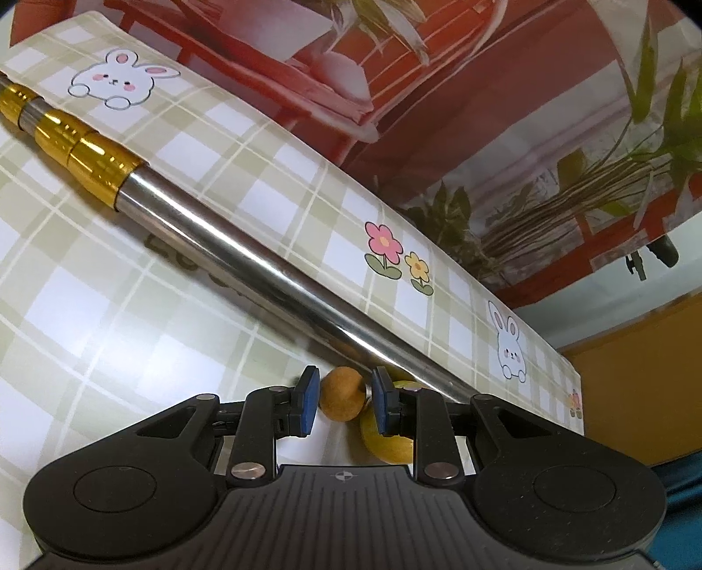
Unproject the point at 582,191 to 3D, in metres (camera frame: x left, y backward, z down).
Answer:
(-0.387, -0.404, -0.170)

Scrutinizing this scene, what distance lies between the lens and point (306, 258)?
0.21m

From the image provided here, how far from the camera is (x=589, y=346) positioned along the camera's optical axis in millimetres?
507

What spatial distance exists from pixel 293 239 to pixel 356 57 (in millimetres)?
287

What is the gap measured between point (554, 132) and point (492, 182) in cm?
13.2

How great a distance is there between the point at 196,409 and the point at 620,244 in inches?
28.29

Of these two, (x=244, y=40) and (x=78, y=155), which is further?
(x=244, y=40)

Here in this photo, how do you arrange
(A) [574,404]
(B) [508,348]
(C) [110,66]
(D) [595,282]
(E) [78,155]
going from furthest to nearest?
(D) [595,282]
(A) [574,404]
(B) [508,348]
(C) [110,66]
(E) [78,155]

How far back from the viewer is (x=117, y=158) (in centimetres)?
12.4

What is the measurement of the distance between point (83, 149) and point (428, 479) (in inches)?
7.74

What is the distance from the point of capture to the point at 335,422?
0.18m

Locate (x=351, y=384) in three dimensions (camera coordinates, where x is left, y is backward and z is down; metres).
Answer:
(-0.004, -0.164, 0.045)

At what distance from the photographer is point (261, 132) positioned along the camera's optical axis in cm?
23.5

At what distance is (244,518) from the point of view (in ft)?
0.15

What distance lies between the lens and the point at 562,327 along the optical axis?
41.50 inches

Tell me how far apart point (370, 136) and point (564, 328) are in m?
1.09

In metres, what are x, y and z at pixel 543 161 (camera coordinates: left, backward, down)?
(-0.298, -0.390, -0.201)

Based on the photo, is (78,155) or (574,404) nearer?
(78,155)

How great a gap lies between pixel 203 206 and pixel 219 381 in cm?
8.6

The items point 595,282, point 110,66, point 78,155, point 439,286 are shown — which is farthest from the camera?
point 595,282

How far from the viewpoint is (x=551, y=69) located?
0.27 m

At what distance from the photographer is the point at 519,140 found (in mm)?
375

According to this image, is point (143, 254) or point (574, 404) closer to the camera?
point (143, 254)
